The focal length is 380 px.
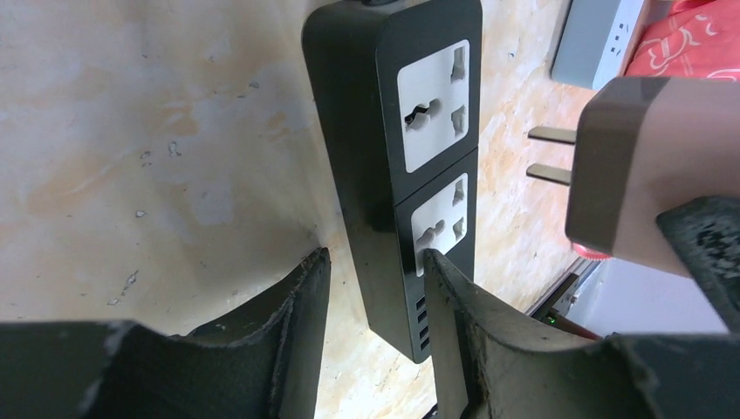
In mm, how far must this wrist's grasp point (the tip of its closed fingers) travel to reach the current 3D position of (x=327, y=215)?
26

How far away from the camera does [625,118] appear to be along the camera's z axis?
78mm

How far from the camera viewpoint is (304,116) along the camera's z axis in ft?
0.403

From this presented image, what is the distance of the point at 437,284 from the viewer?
11.2cm

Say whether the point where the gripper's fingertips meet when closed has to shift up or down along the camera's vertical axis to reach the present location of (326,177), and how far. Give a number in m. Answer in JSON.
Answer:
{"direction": "up", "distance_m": 0.031}

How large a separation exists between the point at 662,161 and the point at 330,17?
0.289 ft

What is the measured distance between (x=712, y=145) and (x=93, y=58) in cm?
12.6

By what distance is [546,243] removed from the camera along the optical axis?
0.370 meters

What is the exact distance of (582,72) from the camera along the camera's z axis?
0.727 feet

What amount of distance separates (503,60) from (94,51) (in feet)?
0.577

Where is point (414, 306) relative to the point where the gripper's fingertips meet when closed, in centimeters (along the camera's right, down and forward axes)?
(1.6, 2.1, 0.9)

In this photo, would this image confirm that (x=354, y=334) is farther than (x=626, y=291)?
No

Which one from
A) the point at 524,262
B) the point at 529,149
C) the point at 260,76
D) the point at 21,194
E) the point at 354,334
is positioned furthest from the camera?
the point at 524,262

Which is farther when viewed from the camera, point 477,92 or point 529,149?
point 529,149

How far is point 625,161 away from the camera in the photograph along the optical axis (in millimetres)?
81

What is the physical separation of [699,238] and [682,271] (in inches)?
0.52

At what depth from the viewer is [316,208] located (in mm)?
141

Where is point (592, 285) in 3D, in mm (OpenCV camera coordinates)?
(366, 127, 632)

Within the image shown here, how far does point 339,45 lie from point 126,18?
49 mm

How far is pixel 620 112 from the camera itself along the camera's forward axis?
79 millimetres

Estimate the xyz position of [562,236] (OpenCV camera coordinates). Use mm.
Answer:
(198, 29, 399)

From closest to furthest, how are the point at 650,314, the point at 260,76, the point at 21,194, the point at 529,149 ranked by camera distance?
the point at 21,194 < the point at 260,76 < the point at 529,149 < the point at 650,314

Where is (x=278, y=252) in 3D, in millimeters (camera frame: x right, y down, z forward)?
(-35, 16, 136)

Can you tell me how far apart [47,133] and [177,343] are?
71 millimetres

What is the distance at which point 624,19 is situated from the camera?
216 millimetres

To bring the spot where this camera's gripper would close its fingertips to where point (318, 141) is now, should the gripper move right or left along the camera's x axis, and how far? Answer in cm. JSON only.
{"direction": "left", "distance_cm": 2.0}

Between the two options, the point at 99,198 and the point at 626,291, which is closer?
the point at 99,198
